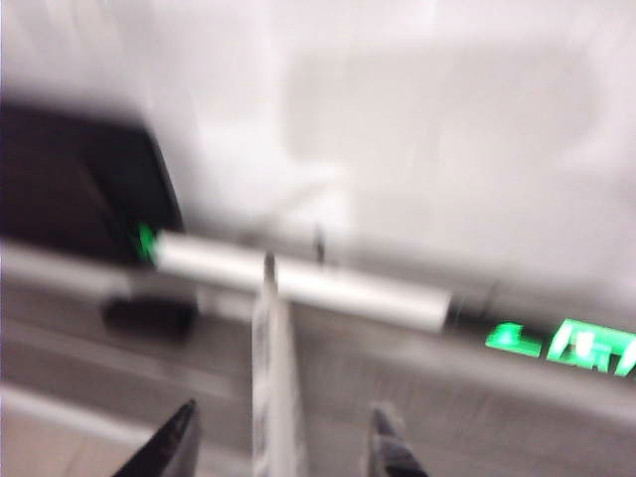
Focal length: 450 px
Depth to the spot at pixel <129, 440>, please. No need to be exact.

0.15 meters

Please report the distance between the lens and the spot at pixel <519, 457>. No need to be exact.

0.15 meters

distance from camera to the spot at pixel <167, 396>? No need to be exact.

0.16 meters

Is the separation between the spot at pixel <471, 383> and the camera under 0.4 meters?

Yep

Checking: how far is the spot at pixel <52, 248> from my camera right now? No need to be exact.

0.17 meters

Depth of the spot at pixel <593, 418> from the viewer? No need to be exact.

0.16 meters

